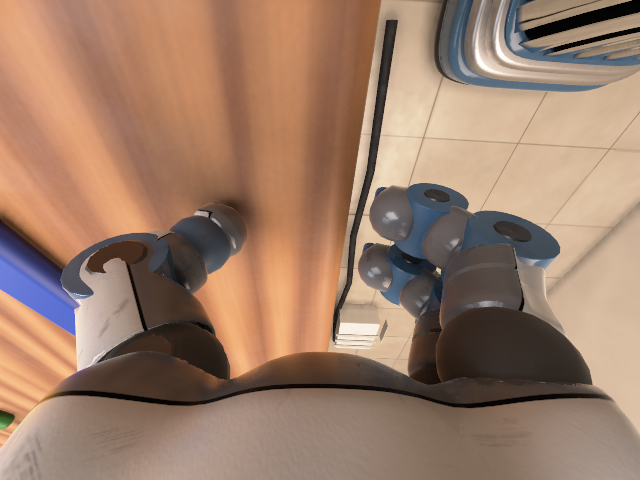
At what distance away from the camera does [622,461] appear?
29 millimetres

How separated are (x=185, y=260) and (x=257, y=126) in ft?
0.178

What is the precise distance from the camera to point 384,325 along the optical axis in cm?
140.8

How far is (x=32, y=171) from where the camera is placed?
0.103m

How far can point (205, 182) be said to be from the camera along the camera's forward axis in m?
0.105

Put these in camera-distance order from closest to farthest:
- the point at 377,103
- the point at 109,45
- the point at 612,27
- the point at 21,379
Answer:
the point at 109,45
the point at 21,379
the point at 612,27
the point at 377,103

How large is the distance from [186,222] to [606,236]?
1615 millimetres

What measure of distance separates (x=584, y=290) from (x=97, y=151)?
1.698 m

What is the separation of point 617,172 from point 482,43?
2.746 feet

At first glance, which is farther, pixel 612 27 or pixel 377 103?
pixel 377 103

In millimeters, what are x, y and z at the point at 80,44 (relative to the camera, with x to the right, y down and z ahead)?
(-75, -61, 75)

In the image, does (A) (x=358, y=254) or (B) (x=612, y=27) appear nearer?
(B) (x=612, y=27)

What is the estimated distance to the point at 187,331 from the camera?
58 mm

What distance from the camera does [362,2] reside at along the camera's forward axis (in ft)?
0.228

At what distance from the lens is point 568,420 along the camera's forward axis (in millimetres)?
32

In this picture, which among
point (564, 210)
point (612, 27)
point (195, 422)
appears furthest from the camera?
point (564, 210)

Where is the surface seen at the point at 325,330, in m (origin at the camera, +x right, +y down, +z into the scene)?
(0.004, 0.069, 0.183)

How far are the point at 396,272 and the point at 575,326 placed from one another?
1642 millimetres

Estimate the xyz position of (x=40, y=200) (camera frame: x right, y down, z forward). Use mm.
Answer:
(-129, -18, 112)

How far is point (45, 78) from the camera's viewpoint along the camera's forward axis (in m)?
0.081

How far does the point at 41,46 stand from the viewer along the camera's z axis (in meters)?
0.076

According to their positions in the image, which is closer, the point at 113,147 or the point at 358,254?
the point at 113,147

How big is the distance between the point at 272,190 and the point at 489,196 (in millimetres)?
1091
